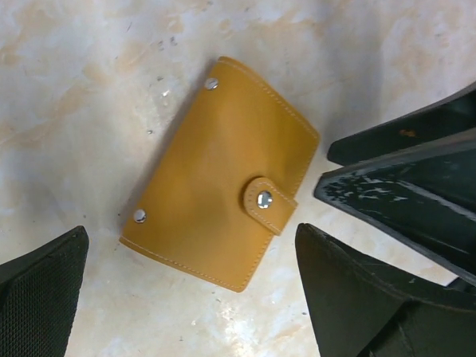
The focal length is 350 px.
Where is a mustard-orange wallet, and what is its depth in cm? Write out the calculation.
Position in the image: (217, 204)
Edges: (180, 269), (278, 94)
Size in the image = √((278 − 180)² + (269 − 94)²) = 201 px
Physical size ≈ 10.4 cm
Depth = focal length × physical size / size in the image = 350 × 10.4 / 201 = 18.1 cm
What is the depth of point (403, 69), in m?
0.241
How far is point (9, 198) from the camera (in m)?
0.148
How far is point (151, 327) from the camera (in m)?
0.190
